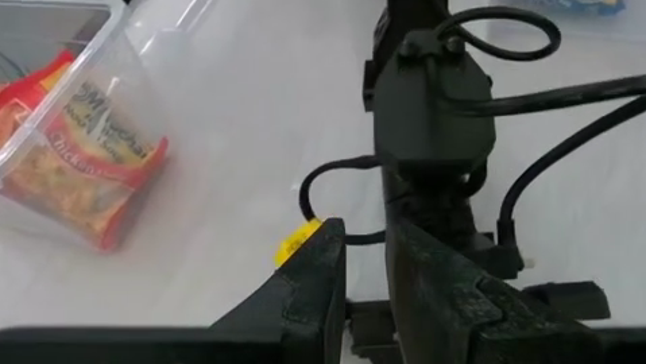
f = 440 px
The distance from the camera to the spot at pixel (x=360, y=69) comes out to 47.0 cm.
The distance from the camera to the spot at pixel (x=436, y=68) comes out to 23.1 cm.
The distance from the camera to the spot at pixel (x=333, y=128) comes out to 43.2 cm.
The distance from the camera to the spot at pixel (x=22, y=2) comes out to 37.1 cm.
